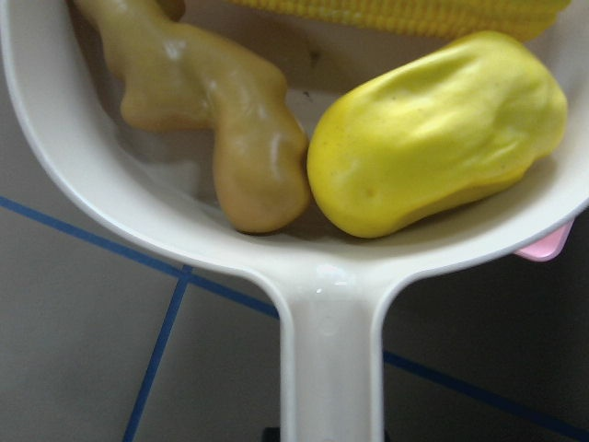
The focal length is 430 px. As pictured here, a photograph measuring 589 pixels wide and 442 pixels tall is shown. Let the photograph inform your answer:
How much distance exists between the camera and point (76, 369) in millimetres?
428

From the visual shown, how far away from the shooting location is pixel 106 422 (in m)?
0.421

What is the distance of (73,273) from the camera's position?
43.1cm

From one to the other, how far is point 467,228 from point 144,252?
34.2 cm

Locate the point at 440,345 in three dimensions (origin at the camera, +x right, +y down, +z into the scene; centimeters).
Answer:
(12.6, 10.6, 37.2)

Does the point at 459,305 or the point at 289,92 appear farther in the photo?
the point at 459,305

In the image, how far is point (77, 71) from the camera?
0.171m

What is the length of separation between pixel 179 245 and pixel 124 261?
31.2 centimetres

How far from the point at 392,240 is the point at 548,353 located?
28.5cm

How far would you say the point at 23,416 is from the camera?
436 millimetres

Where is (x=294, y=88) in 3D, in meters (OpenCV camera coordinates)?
(0.000, -0.059, 0.188)

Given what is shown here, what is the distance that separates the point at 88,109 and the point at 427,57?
0.426ft

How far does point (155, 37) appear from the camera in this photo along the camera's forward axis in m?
0.154

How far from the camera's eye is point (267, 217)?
15.5 cm

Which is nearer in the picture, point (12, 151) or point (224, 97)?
point (224, 97)

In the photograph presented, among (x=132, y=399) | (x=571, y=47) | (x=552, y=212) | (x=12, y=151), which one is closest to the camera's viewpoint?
(x=552, y=212)

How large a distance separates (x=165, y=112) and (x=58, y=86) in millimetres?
42

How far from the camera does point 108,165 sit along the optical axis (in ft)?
0.536

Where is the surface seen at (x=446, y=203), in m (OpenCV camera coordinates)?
(0.052, -0.007, 0.146)

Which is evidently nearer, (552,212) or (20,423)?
(552,212)

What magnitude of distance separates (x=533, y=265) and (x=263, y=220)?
29.8 centimetres

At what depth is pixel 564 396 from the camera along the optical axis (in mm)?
353

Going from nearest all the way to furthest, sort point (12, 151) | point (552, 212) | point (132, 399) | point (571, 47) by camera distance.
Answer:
1. point (552, 212)
2. point (571, 47)
3. point (132, 399)
4. point (12, 151)
